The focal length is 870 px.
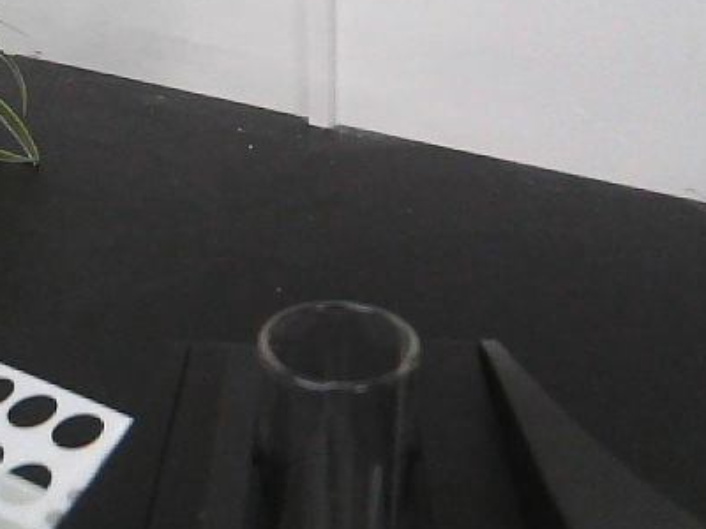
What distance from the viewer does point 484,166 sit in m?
0.83

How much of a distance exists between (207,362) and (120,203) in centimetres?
68.7

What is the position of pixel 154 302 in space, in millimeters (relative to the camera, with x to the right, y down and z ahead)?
(-147, 28, 651)

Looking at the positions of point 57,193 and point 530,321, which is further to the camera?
point 57,193

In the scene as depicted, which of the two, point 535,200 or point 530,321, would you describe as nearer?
point 530,321

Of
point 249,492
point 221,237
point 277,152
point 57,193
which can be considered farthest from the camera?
point 277,152

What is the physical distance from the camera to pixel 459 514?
86mm

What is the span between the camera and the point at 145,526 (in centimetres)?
8.1

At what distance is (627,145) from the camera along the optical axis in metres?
0.78

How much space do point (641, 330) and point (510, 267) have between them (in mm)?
109

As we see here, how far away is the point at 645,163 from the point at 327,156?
29.1 cm

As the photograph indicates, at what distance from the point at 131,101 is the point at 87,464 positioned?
62.3cm

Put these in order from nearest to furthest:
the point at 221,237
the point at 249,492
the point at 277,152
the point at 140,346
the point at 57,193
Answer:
1. the point at 249,492
2. the point at 140,346
3. the point at 221,237
4. the point at 57,193
5. the point at 277,152

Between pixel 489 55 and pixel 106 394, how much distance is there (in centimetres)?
45.0

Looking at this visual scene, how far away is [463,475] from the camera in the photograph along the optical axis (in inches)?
3.60

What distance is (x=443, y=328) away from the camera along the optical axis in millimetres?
628

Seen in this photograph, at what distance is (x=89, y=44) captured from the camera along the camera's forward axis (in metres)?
1.00

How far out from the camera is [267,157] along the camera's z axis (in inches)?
33.03

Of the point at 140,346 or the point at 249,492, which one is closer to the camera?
the point at 249,492

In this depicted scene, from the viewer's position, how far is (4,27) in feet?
3.46

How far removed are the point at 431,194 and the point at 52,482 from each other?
1.527ft

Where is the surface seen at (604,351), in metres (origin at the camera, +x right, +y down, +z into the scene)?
(0.170, 0.058, 0.608)

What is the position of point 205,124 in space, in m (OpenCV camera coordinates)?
(-0.154, -0.147, 0.901)
